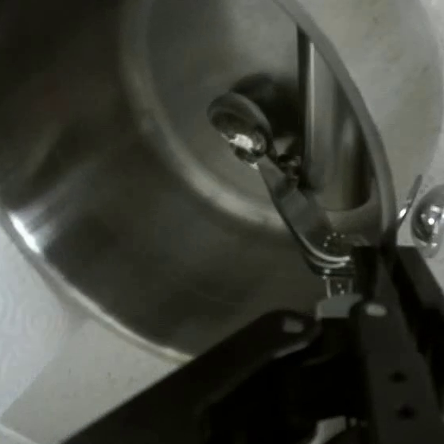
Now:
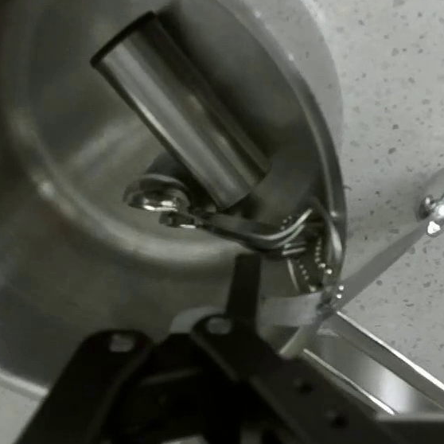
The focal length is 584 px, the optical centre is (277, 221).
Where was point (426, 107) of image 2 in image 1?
out of view
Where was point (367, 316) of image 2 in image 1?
out of view
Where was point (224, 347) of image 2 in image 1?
on the gripper
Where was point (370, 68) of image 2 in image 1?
out of view
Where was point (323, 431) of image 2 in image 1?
on the gripper
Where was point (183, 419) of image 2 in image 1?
on the gripper
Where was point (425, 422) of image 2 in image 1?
on the gripper
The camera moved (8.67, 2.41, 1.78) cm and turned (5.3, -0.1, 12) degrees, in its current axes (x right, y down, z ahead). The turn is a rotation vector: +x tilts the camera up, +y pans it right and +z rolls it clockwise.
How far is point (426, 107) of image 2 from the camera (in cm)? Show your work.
Match in image 1: out of view, so can't triangulate
Depth by eye ≈ 25.0 cm
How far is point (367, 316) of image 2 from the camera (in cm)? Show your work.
Match in image 1: out of view, so can't triangulate
Depth by eye ≈ 30.7 cm
